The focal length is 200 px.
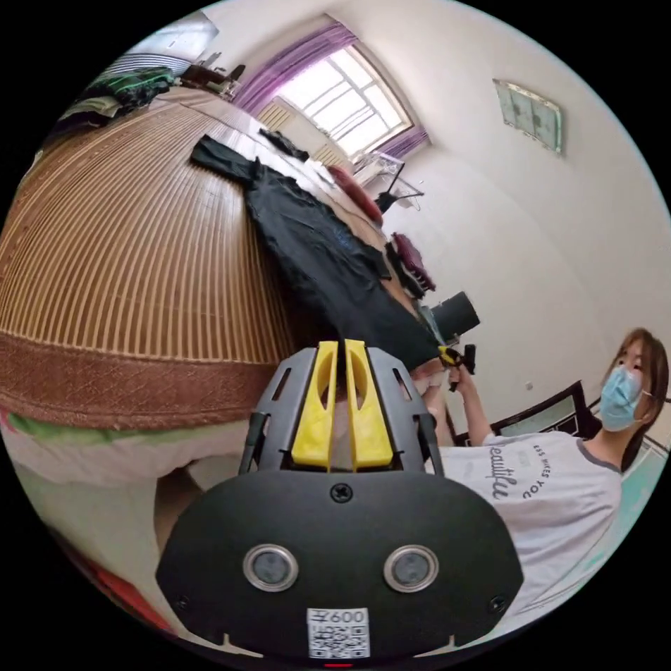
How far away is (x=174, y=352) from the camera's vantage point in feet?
0.609

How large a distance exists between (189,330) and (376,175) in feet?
13.251

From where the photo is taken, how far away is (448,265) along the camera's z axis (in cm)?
285.0

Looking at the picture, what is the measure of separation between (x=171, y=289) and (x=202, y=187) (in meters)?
0.301

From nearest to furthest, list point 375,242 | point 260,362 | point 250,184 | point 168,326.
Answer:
point 168,326 → point 260,362 → point 250,184 → point 375,242

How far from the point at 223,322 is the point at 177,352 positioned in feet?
0.274

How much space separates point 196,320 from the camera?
0.738ft

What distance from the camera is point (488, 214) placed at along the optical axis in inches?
94.06

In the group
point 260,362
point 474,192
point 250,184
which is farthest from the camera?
point 474,192

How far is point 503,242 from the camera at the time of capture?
2284 mm

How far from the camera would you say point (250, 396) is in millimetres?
246

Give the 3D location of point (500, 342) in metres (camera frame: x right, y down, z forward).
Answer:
(2.513, 0.087, 2.392)

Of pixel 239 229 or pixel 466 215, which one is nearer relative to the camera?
pixel 239 229

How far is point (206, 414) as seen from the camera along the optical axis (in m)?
0.191

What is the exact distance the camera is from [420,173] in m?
3.080

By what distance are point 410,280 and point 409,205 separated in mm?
2887

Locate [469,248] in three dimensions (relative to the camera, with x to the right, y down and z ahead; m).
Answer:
(2.192, -1.444, 2.635)

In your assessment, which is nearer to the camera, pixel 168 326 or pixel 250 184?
pixel 168 326

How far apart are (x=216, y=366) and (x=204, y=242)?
0.223 metres

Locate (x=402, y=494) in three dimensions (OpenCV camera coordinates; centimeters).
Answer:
(1.8, 4.4, 4.3)

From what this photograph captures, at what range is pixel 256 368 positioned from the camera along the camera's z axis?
0.271m

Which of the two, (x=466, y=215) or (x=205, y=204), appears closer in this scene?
(x=205, y=204)

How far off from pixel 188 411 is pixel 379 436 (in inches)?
8.44
